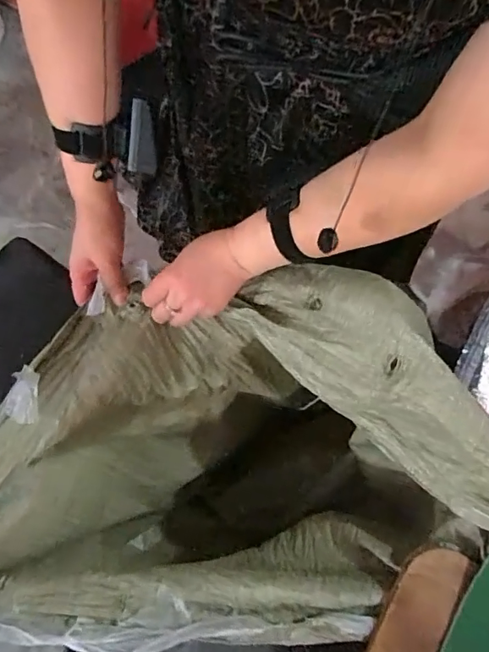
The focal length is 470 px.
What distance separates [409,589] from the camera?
1.547 ft

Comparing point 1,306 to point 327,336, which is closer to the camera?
point 327,336

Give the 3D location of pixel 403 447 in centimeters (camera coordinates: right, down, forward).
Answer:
(16.2, 12.7, 48.7)

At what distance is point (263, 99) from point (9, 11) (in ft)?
5.771

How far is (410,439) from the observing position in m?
0.481

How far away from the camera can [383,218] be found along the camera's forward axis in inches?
14.19

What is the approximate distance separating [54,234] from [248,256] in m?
1.234

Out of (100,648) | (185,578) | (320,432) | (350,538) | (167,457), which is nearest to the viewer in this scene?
(100,648)

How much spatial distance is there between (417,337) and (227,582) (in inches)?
12.64

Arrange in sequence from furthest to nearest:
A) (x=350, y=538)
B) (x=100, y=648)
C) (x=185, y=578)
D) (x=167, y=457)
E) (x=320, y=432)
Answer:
(x=320, y=432), (x=167, y=457), (x=350, y=538), (x=185, y=578), (x=100, y=648)

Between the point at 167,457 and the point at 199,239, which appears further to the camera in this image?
the point at 167,457

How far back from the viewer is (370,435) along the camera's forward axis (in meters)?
0.503

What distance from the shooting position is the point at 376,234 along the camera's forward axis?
369 millimetres

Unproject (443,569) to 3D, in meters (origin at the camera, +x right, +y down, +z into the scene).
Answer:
(0.203, 0.251, 0.479)

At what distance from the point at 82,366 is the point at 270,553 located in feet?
1.058

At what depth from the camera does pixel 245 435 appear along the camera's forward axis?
3.024 ft

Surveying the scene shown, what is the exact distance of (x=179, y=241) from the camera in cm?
88.7

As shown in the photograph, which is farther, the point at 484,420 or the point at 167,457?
the point at 167,457

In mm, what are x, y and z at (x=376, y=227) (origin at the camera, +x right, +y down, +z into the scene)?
(97, -71, 367)

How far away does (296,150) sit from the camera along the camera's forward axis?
518 mm

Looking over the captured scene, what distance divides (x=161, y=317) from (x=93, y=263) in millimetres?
94

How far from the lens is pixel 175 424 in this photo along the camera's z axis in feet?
2.130

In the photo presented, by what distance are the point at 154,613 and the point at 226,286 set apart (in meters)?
0.347
